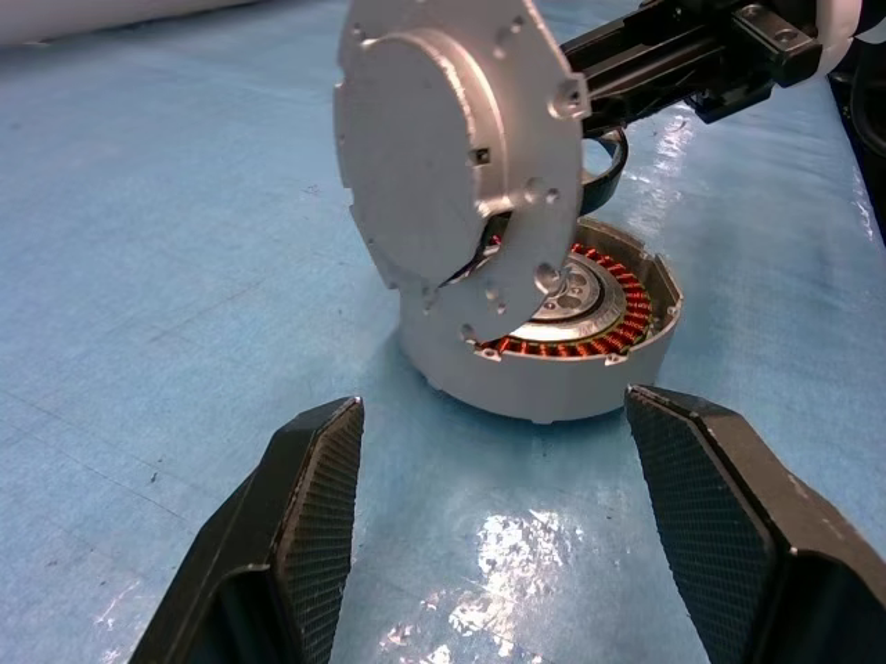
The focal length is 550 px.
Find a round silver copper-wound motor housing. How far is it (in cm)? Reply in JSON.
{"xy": [595, 339], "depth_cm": 15.7}
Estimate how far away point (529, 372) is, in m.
0.149
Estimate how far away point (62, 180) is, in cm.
29.1
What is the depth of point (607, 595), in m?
0.133
